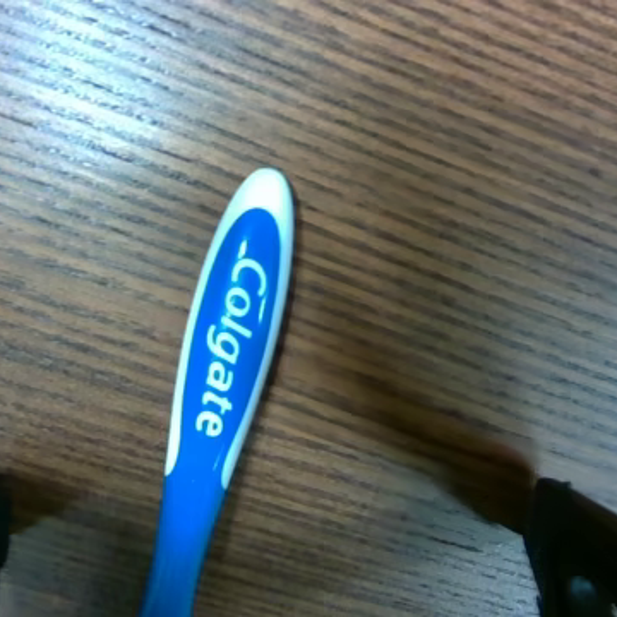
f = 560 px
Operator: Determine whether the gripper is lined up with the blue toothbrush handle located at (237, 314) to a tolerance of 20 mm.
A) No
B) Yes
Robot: A)
